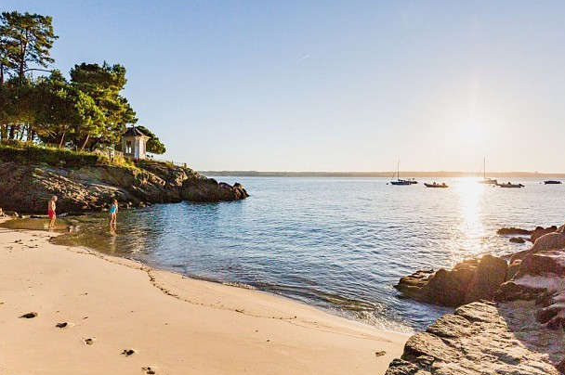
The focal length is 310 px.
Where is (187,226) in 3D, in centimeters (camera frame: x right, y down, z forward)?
(-837, 350, 2787)

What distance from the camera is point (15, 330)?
649 centimetres

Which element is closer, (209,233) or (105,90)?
(209,233)

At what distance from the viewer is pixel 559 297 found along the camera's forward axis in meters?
5.28

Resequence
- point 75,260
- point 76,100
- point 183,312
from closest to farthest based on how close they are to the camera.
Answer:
point 183,312
point 75,260
point 76,100

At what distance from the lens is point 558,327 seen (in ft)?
14.9

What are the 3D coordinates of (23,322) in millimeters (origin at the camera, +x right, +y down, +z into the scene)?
(-5595, 2933, 6920)

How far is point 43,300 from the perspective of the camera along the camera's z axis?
8.43m

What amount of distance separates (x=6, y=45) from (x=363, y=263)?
52157 mm

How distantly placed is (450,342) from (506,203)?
74558 millimetres

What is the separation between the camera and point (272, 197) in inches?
2901

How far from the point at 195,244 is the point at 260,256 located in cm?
511

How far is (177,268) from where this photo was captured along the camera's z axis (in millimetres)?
15068

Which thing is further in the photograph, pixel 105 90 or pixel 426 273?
pixel 105 90

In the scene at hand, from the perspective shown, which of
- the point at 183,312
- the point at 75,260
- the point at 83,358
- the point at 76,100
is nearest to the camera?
the point at 83,358

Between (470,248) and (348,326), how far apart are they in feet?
56.9

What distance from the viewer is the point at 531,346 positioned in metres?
4.22

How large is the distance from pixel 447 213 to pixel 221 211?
32.8 meters

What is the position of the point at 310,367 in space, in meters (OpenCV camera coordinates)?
(0.54, 3.36, 5.86)

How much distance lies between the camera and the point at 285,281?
13.9 meters

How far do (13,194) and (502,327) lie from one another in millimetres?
39669

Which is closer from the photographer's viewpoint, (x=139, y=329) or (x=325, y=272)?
(x=139, y=329)

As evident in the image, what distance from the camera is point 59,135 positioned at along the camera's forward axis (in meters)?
44.9
